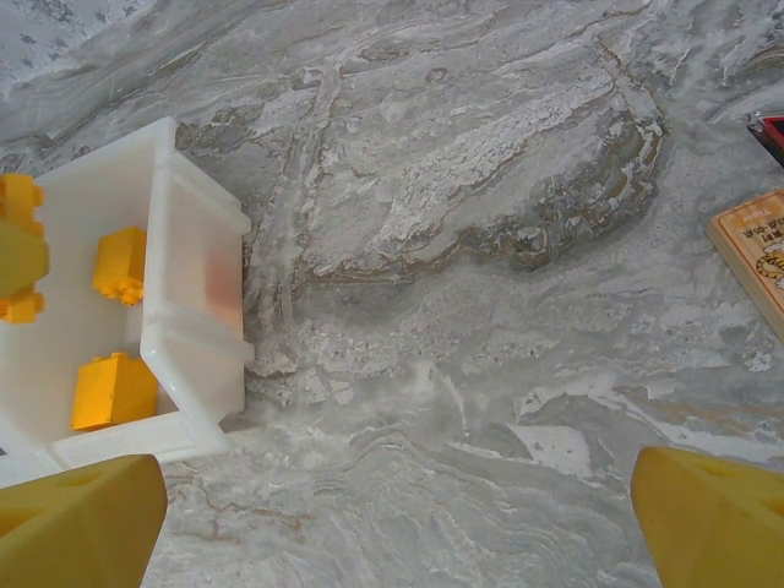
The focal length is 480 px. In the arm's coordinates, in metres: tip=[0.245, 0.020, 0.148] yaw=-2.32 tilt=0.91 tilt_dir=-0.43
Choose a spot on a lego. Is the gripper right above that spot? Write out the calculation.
Lego: at (118, 275)
Where the gripper would land: (515, 486)
Gap right in the picture ≈ -0.233 m
Gap up in the picture ≈ 0.132 m
Picture right, in the arm's axes = (cos(yaw), sin(yaw)) = (cos(-2.32), sin(-2.32)) = (-0.681, -0.732)
Picture up, in the arm's axes = (-sin(yaw), cos(yaw)) = (0.732, -0.681)
Move = gap right × picture right + gap up × picture up = -0.233 × (-0.681, -0.732) + 0.132 × (0.732, -0.681) = (0.255, 0.081) m
New position = tip + move = (0.245, 0.020) + (0.255, 0.081) = (0.500, 0.101) m
Distance to move = √(0.255² + 0.081²) = 0.268 m
Lined up (within 0.02 m)? 0.268 ≥ 0.02, so no
